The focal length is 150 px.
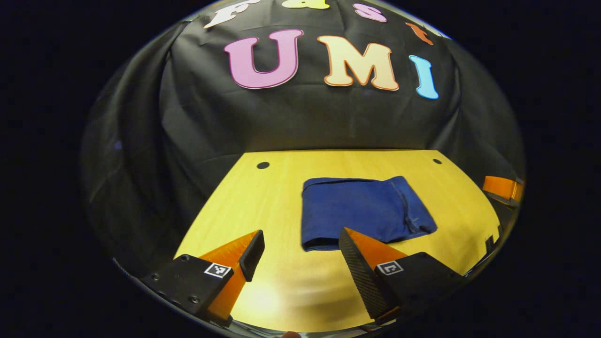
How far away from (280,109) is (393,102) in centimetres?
45.6

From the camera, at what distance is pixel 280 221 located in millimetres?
351

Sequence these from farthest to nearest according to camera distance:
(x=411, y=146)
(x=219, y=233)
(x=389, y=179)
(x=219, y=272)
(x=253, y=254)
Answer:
(x=411, y=146)
(x=389, y=179)
(x=219, y=233)
(x=253, y=254)
(x=219, y=272)

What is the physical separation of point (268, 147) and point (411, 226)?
0.621 meters

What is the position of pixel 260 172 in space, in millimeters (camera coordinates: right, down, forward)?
(-149, 4, 546)

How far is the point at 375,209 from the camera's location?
30.7 centimetres

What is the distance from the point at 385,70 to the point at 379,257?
635 mm

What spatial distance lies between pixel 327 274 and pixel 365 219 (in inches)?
6.06

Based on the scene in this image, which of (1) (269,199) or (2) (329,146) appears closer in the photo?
(1) (269,199)

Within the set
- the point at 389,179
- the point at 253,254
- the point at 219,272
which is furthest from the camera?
the point at 389,179

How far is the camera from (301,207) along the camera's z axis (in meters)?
0.389

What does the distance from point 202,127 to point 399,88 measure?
88.8cm

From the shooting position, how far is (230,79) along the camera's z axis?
430 millimetres

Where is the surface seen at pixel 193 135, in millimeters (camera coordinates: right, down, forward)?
(-535, -207, 591)

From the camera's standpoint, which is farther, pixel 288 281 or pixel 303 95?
pixel 303 95

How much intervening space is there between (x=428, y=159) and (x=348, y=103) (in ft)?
1.595

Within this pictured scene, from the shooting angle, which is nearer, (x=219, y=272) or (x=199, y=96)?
(x=219, y=272)

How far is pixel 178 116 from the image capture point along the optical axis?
1.675 ft

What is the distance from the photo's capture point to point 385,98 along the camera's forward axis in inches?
17.67

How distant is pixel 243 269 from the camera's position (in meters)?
0.077

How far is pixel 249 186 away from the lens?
482mm

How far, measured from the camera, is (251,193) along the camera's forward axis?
0.450 m

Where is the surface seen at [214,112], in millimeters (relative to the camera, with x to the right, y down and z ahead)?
(-375, -295, 530)
